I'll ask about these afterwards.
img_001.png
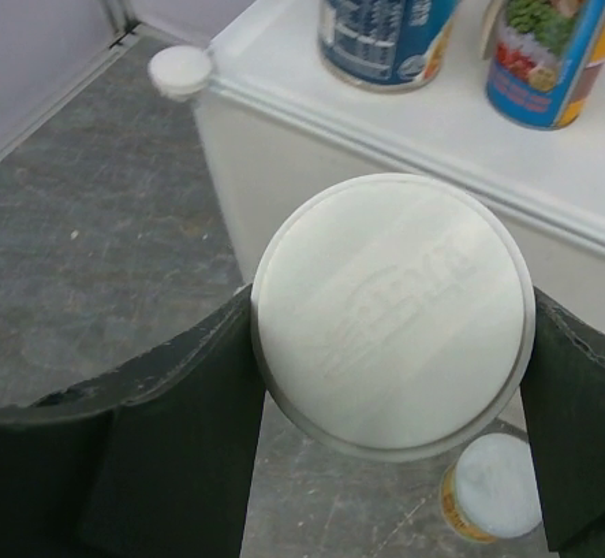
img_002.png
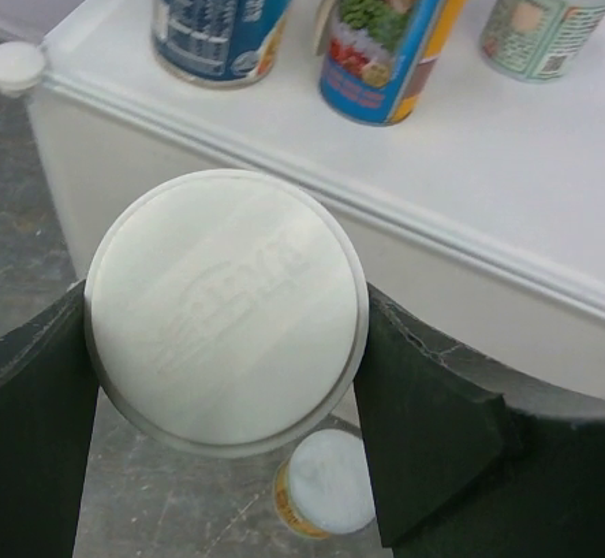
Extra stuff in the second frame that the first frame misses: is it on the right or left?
right
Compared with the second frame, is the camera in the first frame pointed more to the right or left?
left
